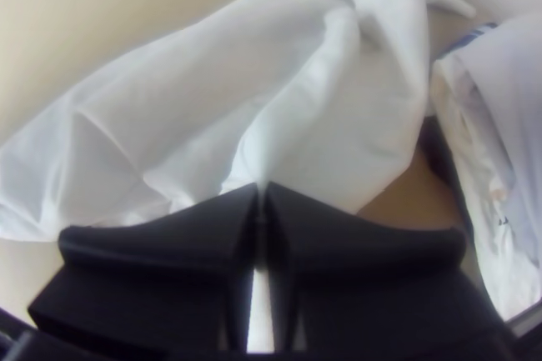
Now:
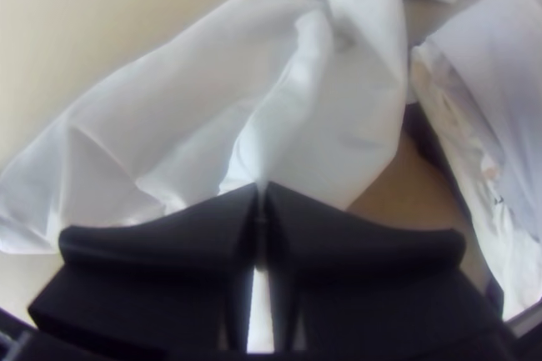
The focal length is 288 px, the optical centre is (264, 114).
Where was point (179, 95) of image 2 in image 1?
[194, 87]
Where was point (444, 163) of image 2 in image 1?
[454, 179]
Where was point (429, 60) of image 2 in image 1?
[450, 75]
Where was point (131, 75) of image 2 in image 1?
[142, 61]
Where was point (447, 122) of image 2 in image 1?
[461, 139]
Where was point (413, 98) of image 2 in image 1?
[431, 111]
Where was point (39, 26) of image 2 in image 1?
[46, 1]
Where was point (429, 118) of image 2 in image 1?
[445, 134]
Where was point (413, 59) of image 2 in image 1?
[434, 72]
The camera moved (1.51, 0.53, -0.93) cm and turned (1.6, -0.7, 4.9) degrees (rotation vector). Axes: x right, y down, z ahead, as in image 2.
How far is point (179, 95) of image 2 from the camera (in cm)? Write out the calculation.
In image 1: (194, 87)
Lens distortion: small
Without the rotation = (194, 87) rotated by (-1.6, 0.7, -4.9) degrees = (196, 101)
Disparity in x = 196 - 179 = 17 px
Pixels from centre = 196 - 264 = -68 px
Depth = (focal length · move right - pixels from centre · move ahead) / disparity = (288 · 1.51 - (-68) · (-0.93)) / 17 = (434.88 - 63.24) / 17 = 371.64 / 17 = 21.9 cm
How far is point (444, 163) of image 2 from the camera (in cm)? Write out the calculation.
In image 1: (454, 179)
Lens distortion: too large to triangulate
Estimated depth ≈ 20.4 cm
